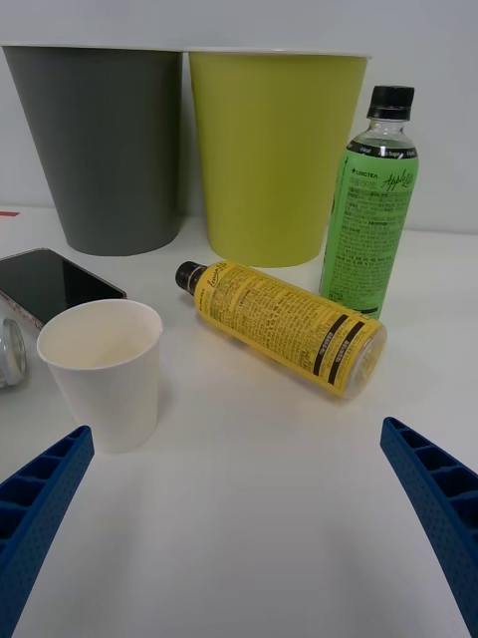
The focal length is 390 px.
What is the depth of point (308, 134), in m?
0.401
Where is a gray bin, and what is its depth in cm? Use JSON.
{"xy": [107, 145], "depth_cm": 42.6}
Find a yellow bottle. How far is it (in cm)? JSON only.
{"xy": [341, 351], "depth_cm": 27.3}
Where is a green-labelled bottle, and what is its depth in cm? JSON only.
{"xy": [375, 180], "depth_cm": 29.9}
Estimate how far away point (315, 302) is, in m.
0.301
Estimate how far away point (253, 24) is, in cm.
48.6
